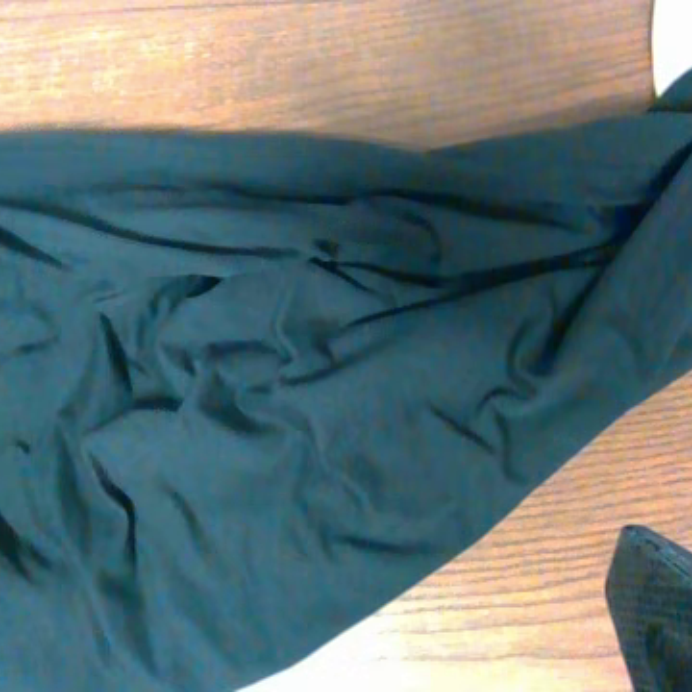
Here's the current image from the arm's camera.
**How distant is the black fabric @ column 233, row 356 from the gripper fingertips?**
23.2 cm

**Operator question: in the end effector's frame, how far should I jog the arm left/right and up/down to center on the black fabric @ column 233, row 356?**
left 3.7 cm, down 6.9 cm

